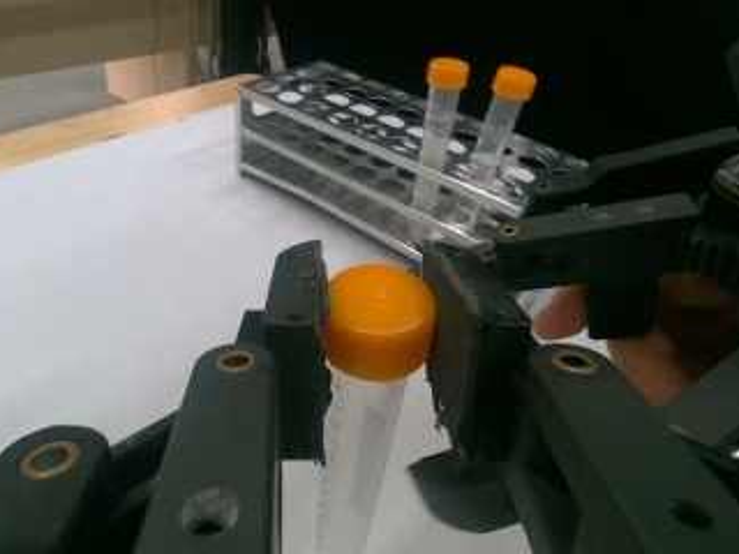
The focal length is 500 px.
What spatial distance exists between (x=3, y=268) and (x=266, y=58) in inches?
53.96

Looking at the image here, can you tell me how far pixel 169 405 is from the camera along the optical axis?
22.7cm

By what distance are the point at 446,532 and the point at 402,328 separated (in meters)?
0.15

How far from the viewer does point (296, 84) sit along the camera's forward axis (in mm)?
373

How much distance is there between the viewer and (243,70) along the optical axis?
4.721 ft

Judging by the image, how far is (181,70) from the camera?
1.66 m

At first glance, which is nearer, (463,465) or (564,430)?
(564,430)

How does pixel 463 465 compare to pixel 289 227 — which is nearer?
pixel 463 465

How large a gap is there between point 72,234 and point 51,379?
0.12 meters

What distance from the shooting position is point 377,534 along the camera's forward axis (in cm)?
20.2

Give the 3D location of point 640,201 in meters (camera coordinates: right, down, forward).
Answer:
(0.067, -0.019, 0.131)

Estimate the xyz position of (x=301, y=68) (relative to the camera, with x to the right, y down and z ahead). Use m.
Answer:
(-0.055, -0.169, 0.401)

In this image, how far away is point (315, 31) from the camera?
4.381ft

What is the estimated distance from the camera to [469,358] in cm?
8.0

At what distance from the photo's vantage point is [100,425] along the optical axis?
0.21 m

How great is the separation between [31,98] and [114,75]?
344 millimetres

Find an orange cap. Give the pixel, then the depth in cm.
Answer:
(382, 319), 9.4 cm

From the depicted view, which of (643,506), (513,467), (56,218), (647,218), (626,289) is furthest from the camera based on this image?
(56,218)
